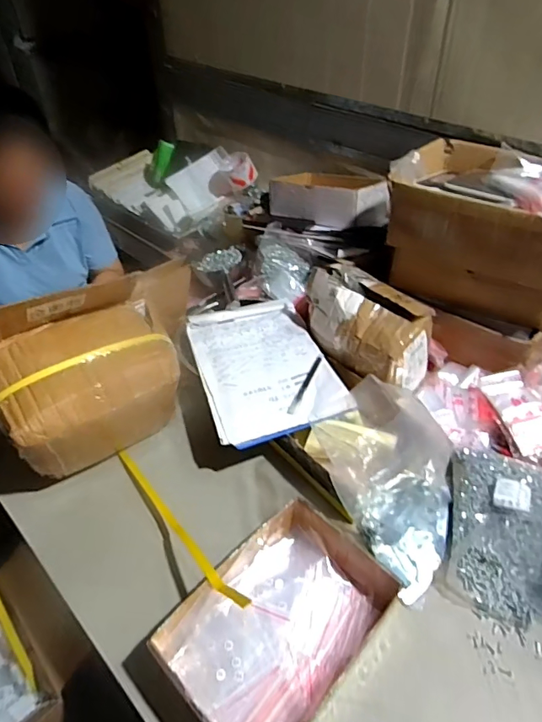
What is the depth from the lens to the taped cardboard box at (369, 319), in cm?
86.5
